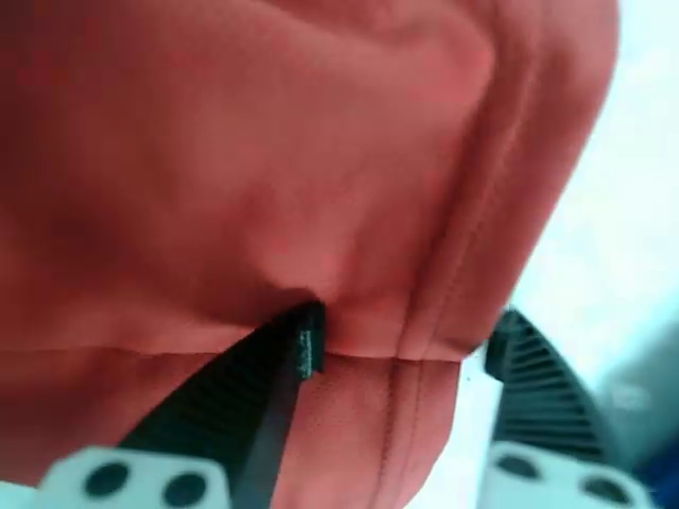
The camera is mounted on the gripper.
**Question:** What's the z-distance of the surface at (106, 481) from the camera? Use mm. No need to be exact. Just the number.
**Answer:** 70

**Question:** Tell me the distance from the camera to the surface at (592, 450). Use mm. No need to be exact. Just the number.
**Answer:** 80

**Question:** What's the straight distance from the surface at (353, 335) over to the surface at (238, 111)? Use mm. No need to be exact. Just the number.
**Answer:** 68

